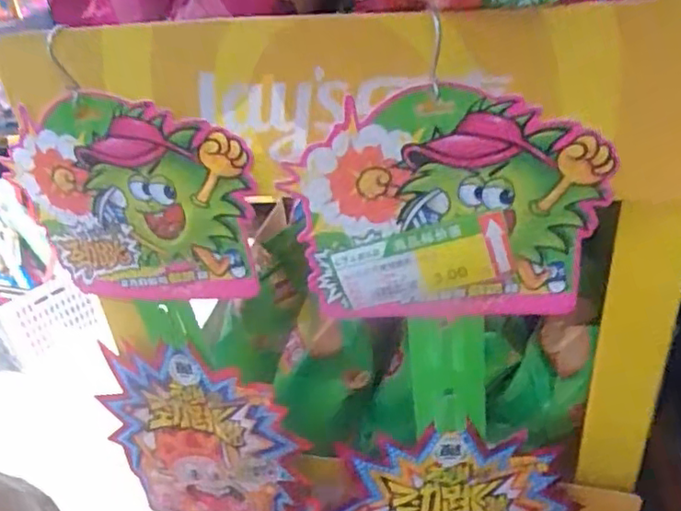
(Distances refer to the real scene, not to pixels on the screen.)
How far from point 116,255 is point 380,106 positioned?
179mm

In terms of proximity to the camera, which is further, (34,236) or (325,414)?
(34,236)

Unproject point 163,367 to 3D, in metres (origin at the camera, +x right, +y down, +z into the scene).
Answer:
(-0.113, 0.072, 0.408)

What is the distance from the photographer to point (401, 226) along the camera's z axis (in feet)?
1.036

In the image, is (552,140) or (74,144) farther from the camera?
(74,144)

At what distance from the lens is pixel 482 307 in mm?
333

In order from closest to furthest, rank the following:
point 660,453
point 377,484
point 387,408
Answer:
point 377,484, point 387,408, point 660,453

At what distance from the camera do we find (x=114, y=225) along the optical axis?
0.355 meters

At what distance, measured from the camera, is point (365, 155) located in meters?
0.297

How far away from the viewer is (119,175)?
33.5 cm

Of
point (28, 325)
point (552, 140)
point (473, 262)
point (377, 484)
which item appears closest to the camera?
point (552, 140)

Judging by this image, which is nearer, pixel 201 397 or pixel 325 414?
pixel 201 397

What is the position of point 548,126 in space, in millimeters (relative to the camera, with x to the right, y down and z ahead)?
(91, -56, 280)

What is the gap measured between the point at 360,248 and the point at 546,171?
0.096 metres

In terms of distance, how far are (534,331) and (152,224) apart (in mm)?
245

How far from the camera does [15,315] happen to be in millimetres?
1912

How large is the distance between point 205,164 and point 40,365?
1.975 m

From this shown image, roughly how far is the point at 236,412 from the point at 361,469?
0.086 meters

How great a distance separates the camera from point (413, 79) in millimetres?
277

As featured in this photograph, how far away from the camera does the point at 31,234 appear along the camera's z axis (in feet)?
6.735

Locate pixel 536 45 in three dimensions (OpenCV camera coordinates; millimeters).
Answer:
(79, -85, 260)

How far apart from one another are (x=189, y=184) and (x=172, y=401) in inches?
6.46

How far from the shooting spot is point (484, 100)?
278 mm
